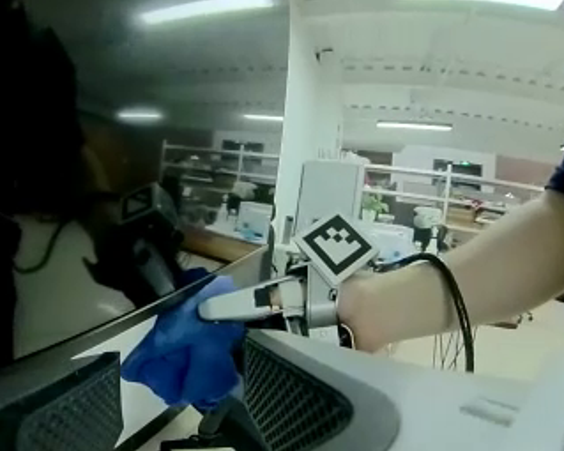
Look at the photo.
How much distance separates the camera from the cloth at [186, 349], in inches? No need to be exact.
Estimated at 10 in.
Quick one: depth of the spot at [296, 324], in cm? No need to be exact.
That's 27 cm.
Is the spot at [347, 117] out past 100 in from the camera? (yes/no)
Yes.
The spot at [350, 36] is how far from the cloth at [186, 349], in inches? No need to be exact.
It comes to 131 in.
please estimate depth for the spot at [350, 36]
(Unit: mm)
2628 mm, roughly.
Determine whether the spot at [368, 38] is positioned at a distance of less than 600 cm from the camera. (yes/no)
Yes.
